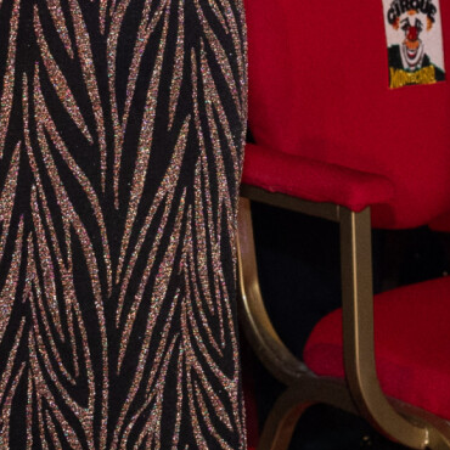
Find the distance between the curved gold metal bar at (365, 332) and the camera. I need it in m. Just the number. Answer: 2.227
